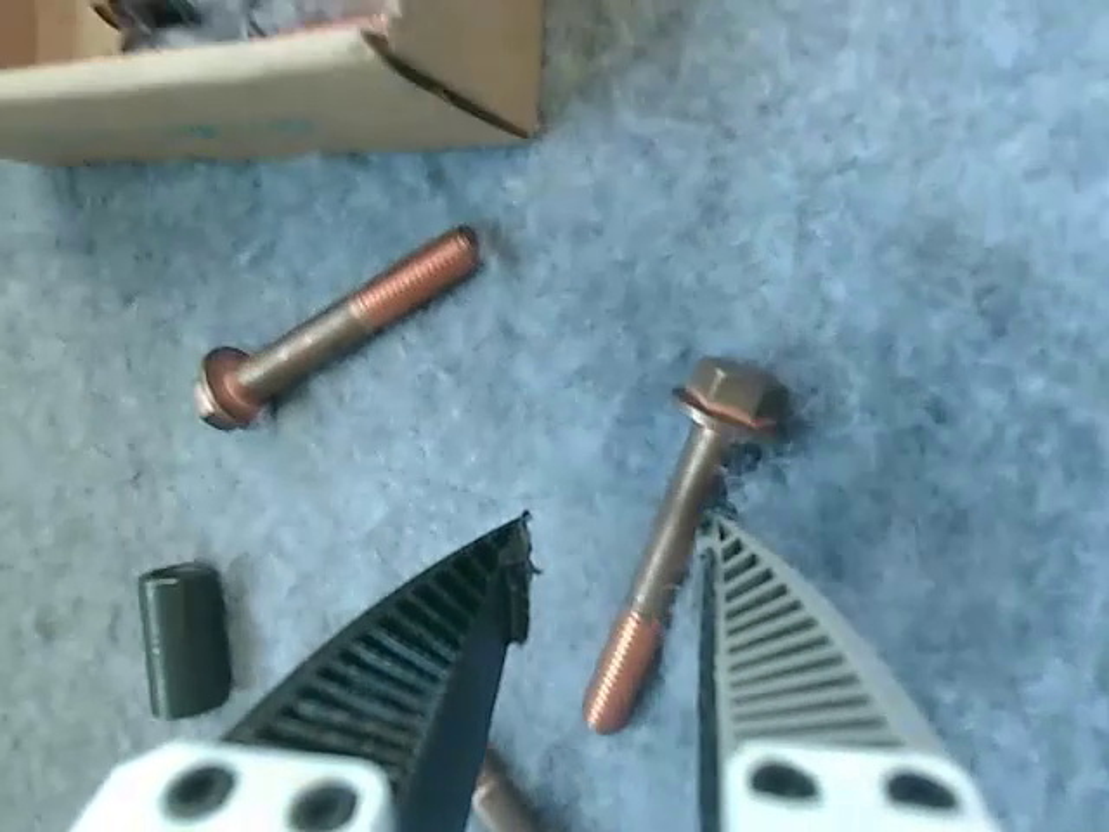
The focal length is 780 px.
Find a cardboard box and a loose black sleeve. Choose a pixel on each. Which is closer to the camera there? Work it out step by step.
Cardboard box: at (260, 96), depth ≈ 12.6 cm
Loose black sleeve: at (184, 637), depth ≈ 18.7 cm
Compare the depths: 12.6 < 18.7
Closer to the camera: cardboard box
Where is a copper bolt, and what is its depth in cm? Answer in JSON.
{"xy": [673, 527], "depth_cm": 13.9}
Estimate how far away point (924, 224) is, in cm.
12.5
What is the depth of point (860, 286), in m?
0.130
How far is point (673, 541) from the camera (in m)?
0.139
